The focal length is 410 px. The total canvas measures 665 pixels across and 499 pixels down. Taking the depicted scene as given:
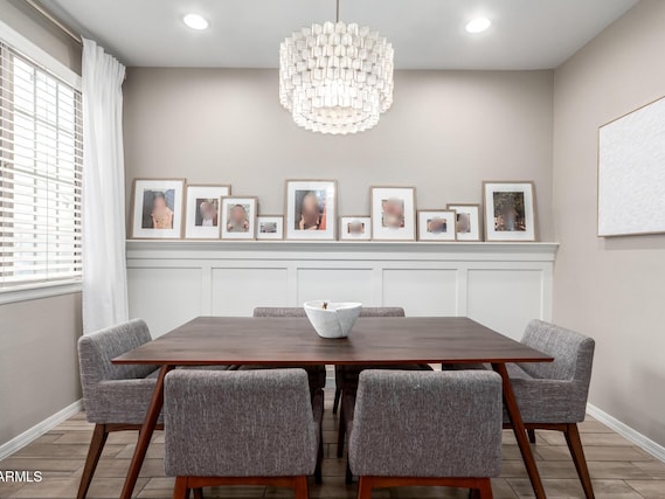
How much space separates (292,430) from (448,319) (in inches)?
53.2

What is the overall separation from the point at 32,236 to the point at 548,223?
3631mm

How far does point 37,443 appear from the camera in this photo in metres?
2.37

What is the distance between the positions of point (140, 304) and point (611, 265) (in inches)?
133

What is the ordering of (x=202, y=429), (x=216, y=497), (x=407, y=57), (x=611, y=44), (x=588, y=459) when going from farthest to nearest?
(x=407, y=57) > (x=611, y=44) > (x=588, y=459) > (x=216, y=497) > (x=202, y=429)

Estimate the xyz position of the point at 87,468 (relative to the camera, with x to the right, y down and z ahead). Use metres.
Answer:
(-1.05, 0.94, 1.78)

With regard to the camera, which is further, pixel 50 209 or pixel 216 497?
pixel 50 209

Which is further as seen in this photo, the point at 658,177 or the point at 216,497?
the point at 658,177

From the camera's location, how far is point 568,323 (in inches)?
122

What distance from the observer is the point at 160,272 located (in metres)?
3.28

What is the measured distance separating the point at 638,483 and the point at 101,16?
3958 millimetres

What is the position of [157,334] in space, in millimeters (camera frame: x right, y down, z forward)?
(-1398, 681, 3309)

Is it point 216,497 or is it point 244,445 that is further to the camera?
point 216,497

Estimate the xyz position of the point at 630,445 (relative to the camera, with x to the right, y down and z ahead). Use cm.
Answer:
(173, 114, 240)

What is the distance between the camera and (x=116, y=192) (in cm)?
301

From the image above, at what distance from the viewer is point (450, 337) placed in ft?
6.39

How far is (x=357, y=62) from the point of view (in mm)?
1736

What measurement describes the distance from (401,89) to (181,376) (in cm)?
280

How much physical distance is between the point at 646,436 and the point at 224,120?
3512mm

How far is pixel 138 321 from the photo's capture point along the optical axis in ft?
7.32

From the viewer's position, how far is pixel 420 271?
10.8 feet

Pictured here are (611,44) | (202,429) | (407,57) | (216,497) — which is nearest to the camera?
(202,429)

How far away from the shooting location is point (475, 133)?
3322 millimetres
